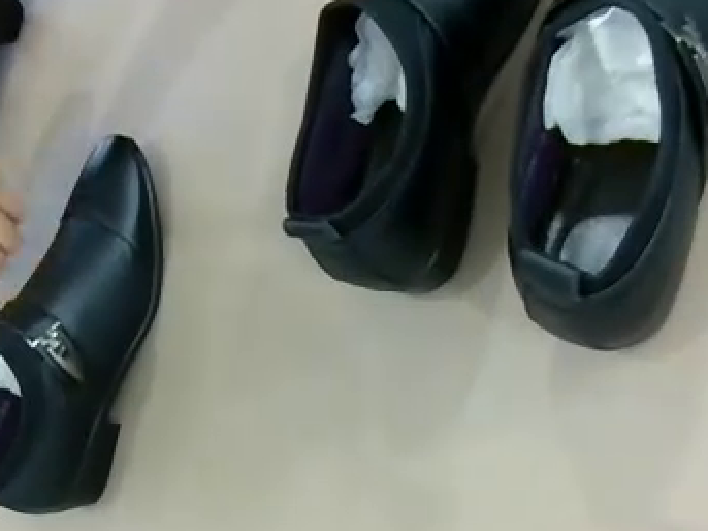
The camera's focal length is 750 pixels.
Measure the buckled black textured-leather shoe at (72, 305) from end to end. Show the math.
True size ≈ 27.5 cm
Endpoints: (13, 510), (121, 137)
Size in the image = √((121 - 13)² + (510 - 137)²) = 388 px
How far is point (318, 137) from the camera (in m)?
0.357
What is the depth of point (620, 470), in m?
0.319
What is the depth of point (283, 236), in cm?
45.2
